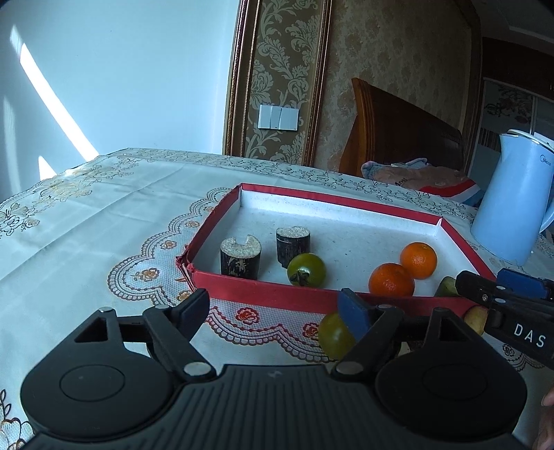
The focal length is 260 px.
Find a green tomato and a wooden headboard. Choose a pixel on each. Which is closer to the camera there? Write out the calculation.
Green tomato: pixel (306, 268), depth ≈ 20.9 cm
Wooden headboard: pixel (391, 130), depth ≈ 120.6 cm
Depths: 20.9 < 120.6
Answer: green tomato
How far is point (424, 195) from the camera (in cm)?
57.2
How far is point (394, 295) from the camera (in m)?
0.187
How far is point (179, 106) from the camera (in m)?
0.751
